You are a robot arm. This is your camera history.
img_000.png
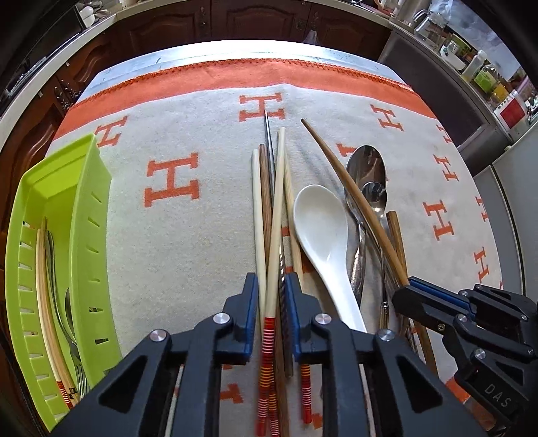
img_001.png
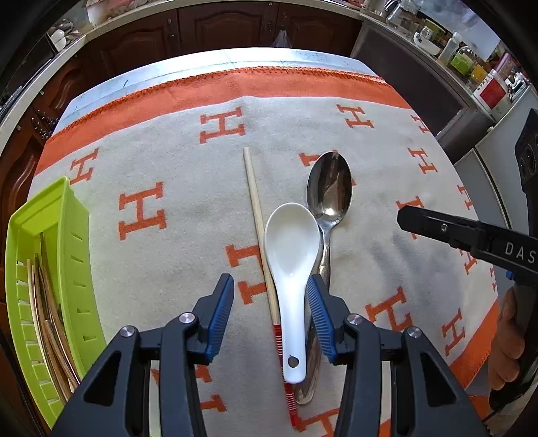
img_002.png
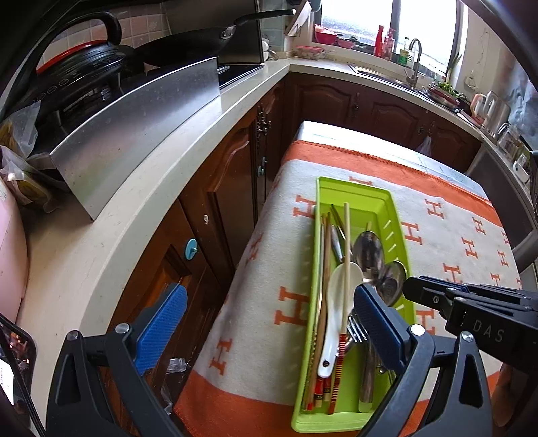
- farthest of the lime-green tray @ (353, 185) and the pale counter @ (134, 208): The lime-green tray.
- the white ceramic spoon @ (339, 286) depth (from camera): 20.0 cm.
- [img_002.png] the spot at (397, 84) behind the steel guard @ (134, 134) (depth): 55.2 cm.
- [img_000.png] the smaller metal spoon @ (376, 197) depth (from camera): 14.5 cm.
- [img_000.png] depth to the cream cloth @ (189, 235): 13.5 cm.
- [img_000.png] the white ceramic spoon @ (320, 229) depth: 13.9 cm.
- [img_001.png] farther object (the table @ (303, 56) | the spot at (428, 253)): The table @ (303, 56).
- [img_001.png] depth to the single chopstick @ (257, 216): 15.7 cm.
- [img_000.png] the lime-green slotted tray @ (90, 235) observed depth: 10.1 cm.
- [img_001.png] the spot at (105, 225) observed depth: 14.1 cm.
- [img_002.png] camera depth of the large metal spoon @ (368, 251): 20.6 cm.
